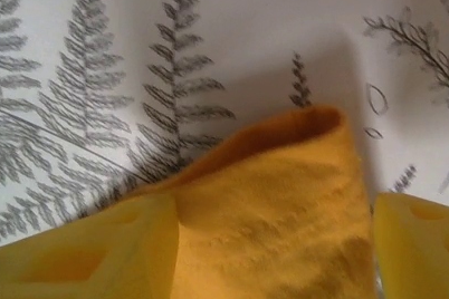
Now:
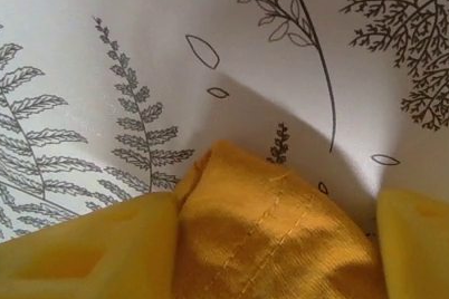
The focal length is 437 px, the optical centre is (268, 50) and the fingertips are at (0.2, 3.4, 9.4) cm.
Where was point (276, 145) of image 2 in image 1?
[401, 180]
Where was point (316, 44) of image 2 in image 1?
out of view
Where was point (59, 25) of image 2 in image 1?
[259, 51]
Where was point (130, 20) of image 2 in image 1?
[325, 62]
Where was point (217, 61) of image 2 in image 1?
[384, 111]
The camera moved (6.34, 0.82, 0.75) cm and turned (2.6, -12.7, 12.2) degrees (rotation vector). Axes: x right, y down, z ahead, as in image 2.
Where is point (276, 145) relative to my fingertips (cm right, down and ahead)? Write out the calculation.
In image 1: (401, 180)
Lens distortion: small
Corrected for the turn = (401, 180) rotated by (-2.6, 12.7, -12.2) degrees = (550, 171)
Shift in x = 550 − 276 = 274 px
Pixels from centre = 550 − 268 = 282 px
Depth = (focal length × move right − pixels from centre × move ahead) ÷ shift = (437 × 6.34 − 282 × 0.75) ÷ 274 = (2770.58 − 211.5) ÷ 274 = 2559.08 ÷ 274 = 9.3 cm
Right of the camera = (x − centre x) × depth ÷ focal length = (276 − 268) × 9.3 ÷ 437 = 0.2 cm
Down from the camera = (y − centre y) × depth ÷ focal length = (145 − 50) × 9.3 ÷ 437 = 2.0 cm
From the fingertips = (right, down, depth) − fingertips = (0.2, 2.0, 9.3) − (0.2, 3.4, 9.4) = (0.0, -1.4, -0.1) cm
Would closing now pinch that exact spot? maybe
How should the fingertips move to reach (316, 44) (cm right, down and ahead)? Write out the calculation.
In image 1: out of view, so can't triangulate
Estimated depth ≈ 8.4 cm
Right of the camera = (x − centre x) × depth ÷ focal length = (316 − 268) × 8.4 ÷ 437 = 0.9 cm
Down from the camera = (y − centre y) × depth ÷ focal length = (44 − 50) × 8.4 ÷ 437 = -0.1 cm
From the fingertips = (right, down, depth) − fingertips = (0.9, -0.1, 8.4) − (0.2, 3.4, 9.4) = (0.7, -3.5, -1.0) cm
Would closing now pinch that exact spot? no
